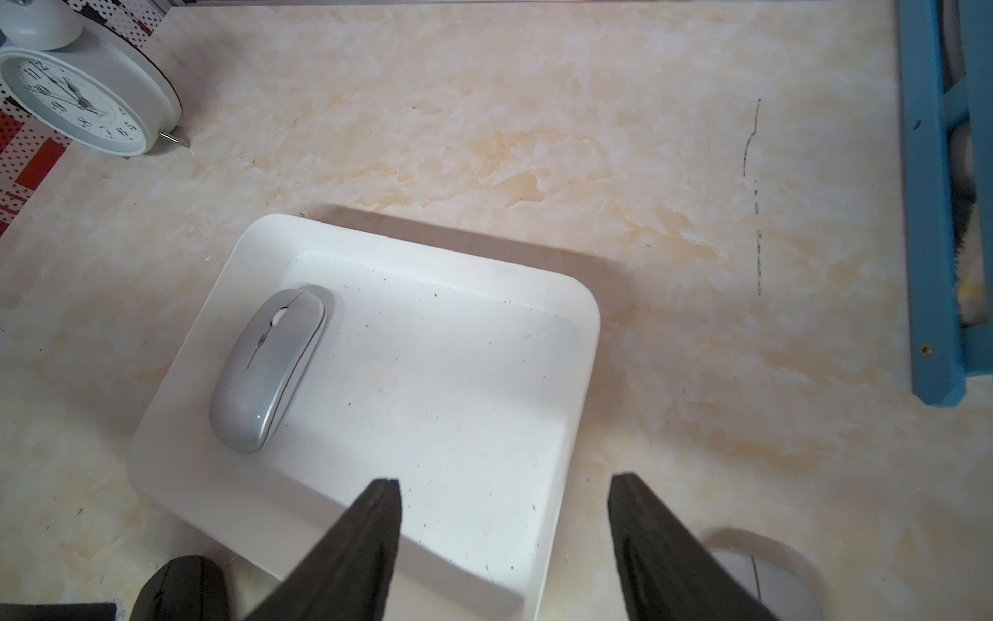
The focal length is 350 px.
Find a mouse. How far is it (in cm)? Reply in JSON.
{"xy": [270, 354], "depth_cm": 24.3}
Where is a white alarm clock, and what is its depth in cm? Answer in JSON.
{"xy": [91, 85], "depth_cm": 31.8}
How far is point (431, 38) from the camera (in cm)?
36.3
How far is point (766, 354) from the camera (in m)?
0.203
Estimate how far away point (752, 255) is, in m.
0.223
